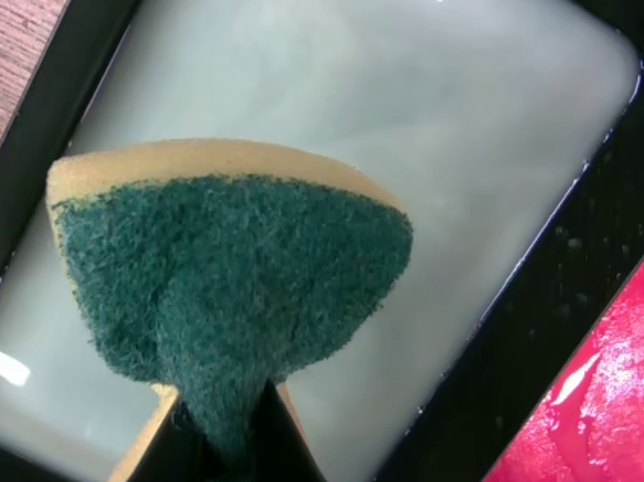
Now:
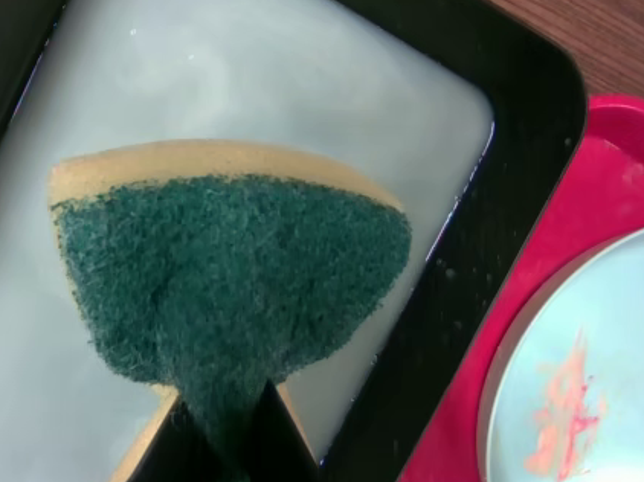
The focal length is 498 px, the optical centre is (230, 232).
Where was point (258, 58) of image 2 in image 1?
out of view
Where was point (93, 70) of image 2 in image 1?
[199, 5]
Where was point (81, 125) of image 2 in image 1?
[183, 63]
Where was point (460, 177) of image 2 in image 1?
[591, 139]
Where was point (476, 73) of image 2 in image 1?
[627, 19]
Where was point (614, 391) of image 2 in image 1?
out of view
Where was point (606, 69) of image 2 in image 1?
out of view
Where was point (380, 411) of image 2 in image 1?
[480, 385]
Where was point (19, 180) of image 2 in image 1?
[117, 118]
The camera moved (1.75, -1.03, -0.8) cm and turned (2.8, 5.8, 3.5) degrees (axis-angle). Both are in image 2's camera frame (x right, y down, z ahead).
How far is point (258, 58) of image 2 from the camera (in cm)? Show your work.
In image 1: out of view, so can't triangulate
Depth ≈ 19.0 cm
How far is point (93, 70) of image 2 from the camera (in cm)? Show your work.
In image 1: (199, 5)
Lens distortion: small
With the camera's turn undone = (199, 5) rotated by (-2.8, -5.8, -3.5) degrees = (136, 35)
Disparity in x = 136 - 93 = 43 px
Pixels from centre = 136 - 230 = -94 px
Depth = (focal length · move right - pixels from centre · move ahead) / disparity = (498 · 1.75 - (-94) · (-0.8)) / 43 = (871.5 - 75.2) / 43 = 796.3 / 43 = 18.5 cm
